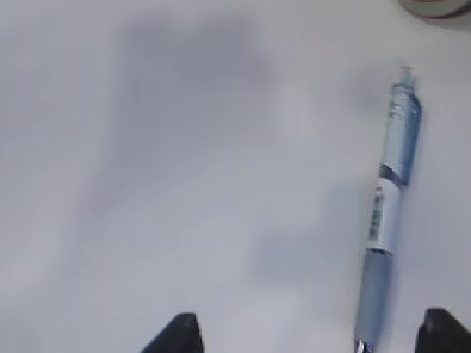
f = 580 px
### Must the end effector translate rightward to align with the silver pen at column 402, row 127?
yes

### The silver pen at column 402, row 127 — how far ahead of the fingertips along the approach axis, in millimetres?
about 171 millimeters

